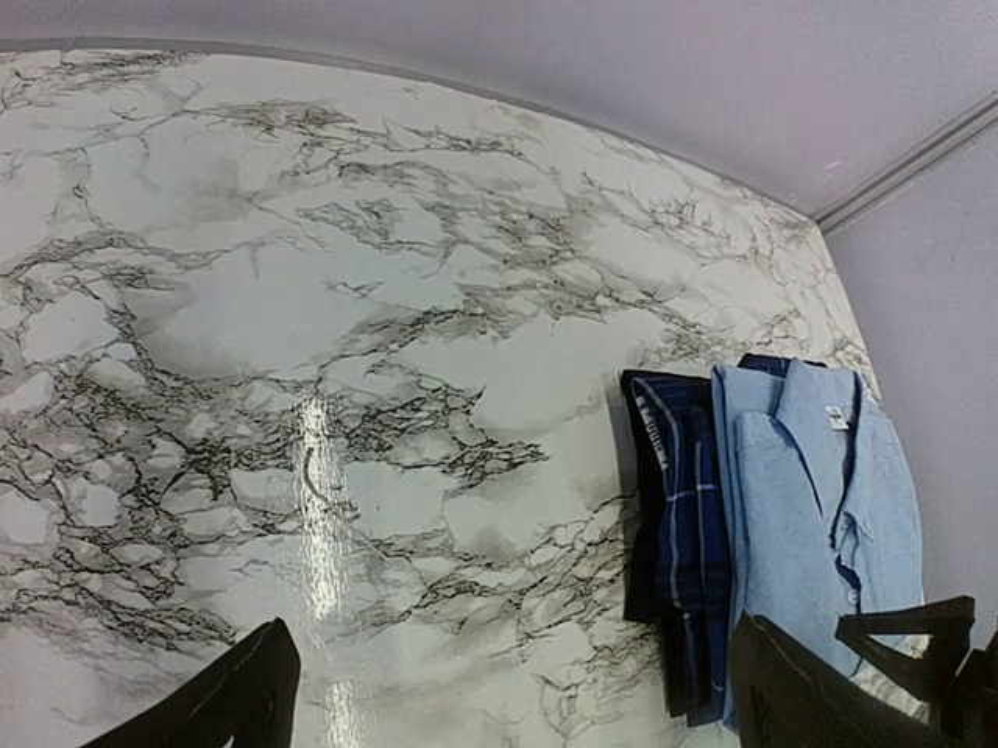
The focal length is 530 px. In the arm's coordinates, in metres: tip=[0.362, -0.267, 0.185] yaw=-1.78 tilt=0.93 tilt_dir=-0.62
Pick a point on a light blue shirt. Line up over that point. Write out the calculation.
Light blue shirt: pixel (816, 479)
Going straight down, the gripper lands at: (351, 614)
Error right in the picture ≈ 0.263 m
Error up in the picture ≈ 0.068 m
Picture right, in the arm's axes = (cos(yaw), sin(yaw)) = (cos(-1.78), sin(-1.78)) = (-0.208, -0.978)
Picture up, in the arm's axes = (-sin(yaw), cos(yaw)) = (0.978, -0.208)
Move = error right · picture right + error up · picture up = 0.263 · (-0.208, -0.978) + 0.068 · (0.978, -0.208) = (0.012, -0.271) m
New position = tip + move = (0.362, -0.267) + (0.012, -0.271) = (0.374, -0.538) m
Distance to move = √(0.012² + (-0.271)²) = 0.271 m
Lined up before the move (within 0.02 m)? 0.271 ≥ 0.02, so no
